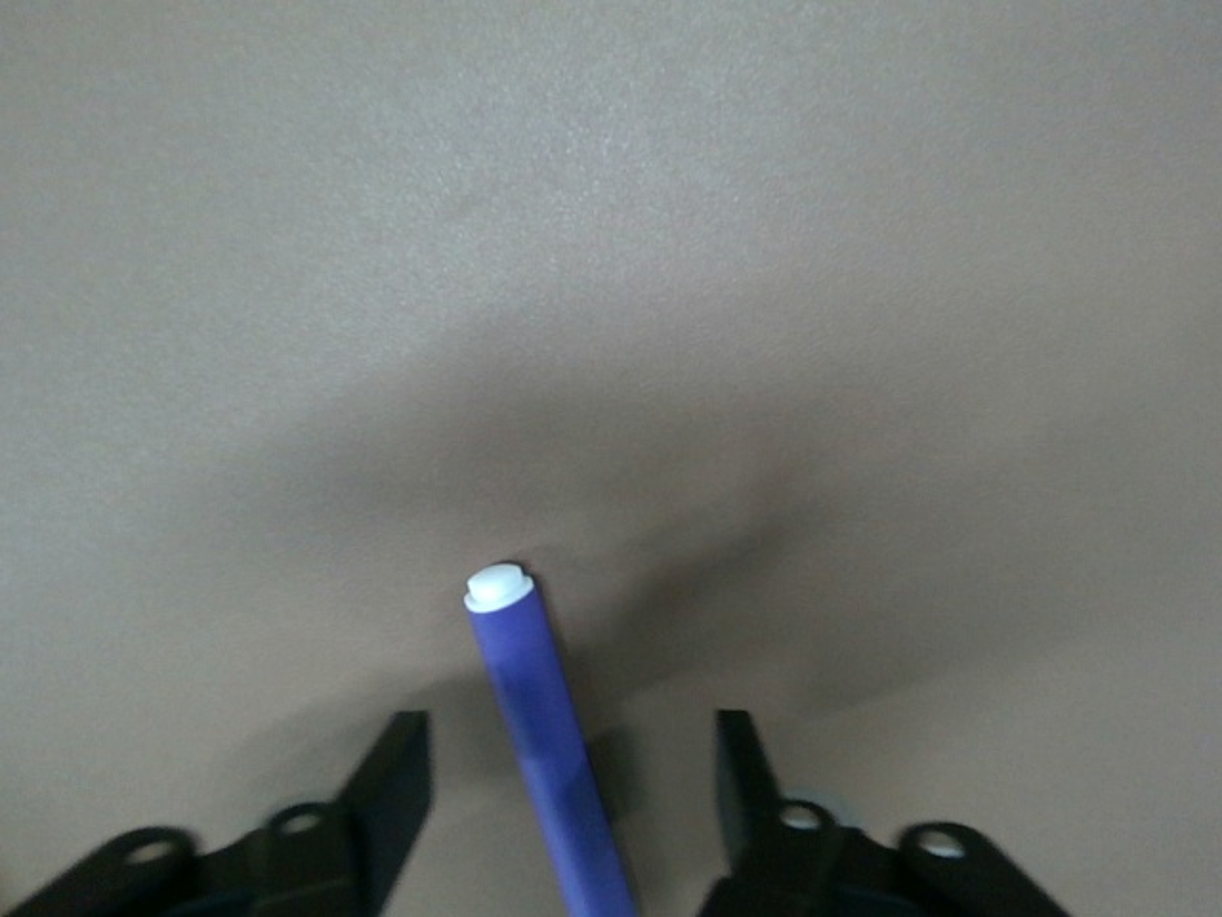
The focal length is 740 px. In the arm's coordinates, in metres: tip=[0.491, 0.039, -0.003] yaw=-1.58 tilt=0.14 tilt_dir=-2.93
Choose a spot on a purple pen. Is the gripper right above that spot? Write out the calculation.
Purple pen: at (545, 736)
Where the gripper would land: (570, 746)
Offset right in the image: about -0.005 m
Offset up in the image: about 0.007 m
Image right, in the arm's axes = (cos(yaw), sin(yaw)) = (cos(-1.58), sin(-1.58)) = (-0.009, -1.000)
Image up, in the arm's axes = (-sin(yaw), cos(yaw)) = (1.000, -0.009)
Move = offset right * image right + offset up * image up = -0.005 * (-0.009, -1.000) + 0.007 * (1.000, -0.009) = (0.007, 0.005) m
New position = tip + move = (0.491, 0.039) + (0.007, 0.005) = (0.498, 0.044) m
Distance to move = sqrt(0.007^2 + 0.005^2) = 0.009 m
Lined up (within 0.02 m)? 0.009 < 0.02, so yes
